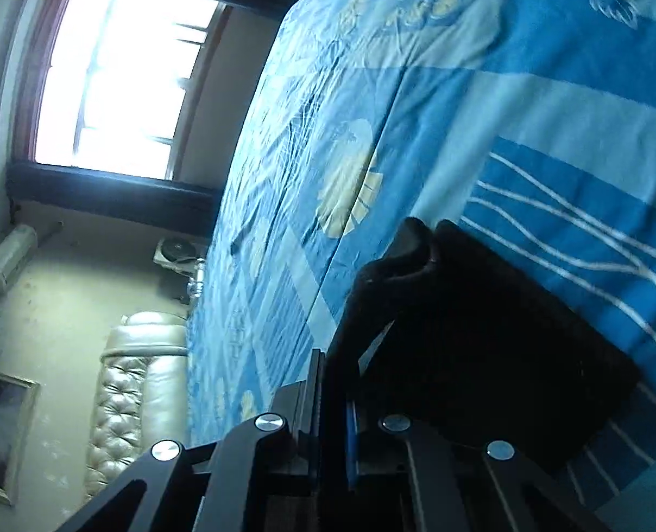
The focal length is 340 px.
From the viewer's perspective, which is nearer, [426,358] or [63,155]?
[426,358]

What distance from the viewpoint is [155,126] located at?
2648 millimetres

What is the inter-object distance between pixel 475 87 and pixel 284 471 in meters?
0.220

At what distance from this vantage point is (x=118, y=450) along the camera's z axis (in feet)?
3.863

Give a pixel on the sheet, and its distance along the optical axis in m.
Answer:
(551, 86), 0.123 m

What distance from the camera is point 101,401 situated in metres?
1.386

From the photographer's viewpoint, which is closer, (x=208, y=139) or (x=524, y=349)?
(x=524, y=349)

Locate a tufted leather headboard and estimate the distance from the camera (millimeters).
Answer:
(132, 395), 1458 millimeters

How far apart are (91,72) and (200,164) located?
1546 mm

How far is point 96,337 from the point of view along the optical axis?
193.5 centimetres

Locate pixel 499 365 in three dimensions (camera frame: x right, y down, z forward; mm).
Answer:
(70, 40, 119)

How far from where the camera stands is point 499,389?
11.6 centimetres

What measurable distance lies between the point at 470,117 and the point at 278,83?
776 millimetres

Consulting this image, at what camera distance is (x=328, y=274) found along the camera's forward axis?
315 mm

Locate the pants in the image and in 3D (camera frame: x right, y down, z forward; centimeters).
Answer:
(470, 346), at (6.1, 3.5, 13.2)

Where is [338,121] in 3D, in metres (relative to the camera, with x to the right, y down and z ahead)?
(0.012, -0.169, 0.362)

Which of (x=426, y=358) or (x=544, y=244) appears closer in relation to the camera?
(x=544, y=244)

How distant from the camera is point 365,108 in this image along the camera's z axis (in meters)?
0.307

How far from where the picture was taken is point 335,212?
1.067 feet

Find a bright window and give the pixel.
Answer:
(116, 81)

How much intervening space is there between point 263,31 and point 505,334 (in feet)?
10.283
